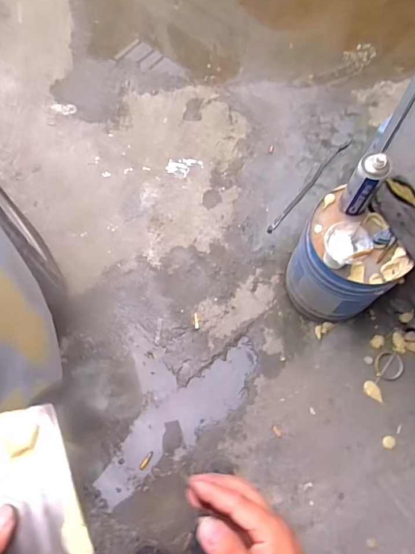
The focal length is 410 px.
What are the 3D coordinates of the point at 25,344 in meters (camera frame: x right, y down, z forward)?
(-0.287, 0.107, 0.634)

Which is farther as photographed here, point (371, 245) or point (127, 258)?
point (127, 258)

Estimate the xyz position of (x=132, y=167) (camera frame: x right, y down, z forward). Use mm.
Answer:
(-267, -382, 1478)

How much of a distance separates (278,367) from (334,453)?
0.289 meters

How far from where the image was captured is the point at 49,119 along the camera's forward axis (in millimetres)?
1566

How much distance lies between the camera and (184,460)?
1148mm

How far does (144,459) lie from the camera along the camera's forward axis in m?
1.150

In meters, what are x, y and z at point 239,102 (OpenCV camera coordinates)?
(0.120, -0.654, 1.623)

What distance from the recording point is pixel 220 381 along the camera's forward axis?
1.224m

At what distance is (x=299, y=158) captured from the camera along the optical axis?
1.522 metres

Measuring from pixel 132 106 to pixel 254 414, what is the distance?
1.189m

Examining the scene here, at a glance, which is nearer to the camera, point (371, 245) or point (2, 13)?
point (371, 245)

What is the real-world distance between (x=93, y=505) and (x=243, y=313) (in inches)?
27.73

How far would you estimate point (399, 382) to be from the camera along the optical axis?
1238 mm

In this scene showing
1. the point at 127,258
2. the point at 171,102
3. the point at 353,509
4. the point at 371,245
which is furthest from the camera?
the point at 171,102

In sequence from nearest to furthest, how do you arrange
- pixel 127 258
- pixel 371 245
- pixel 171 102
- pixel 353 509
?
pixel 371 245 < pixel 353 509 < pixel 127 258 < pixel 171 102

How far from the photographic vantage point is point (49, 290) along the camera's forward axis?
95.0 cm

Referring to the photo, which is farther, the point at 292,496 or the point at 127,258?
the point at 127,258

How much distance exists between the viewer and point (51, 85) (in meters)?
1.626

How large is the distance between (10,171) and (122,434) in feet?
3.276

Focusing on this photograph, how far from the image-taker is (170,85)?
1.629 m

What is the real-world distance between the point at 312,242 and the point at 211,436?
61.7 centimetres

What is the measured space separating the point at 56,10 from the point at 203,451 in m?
1.835
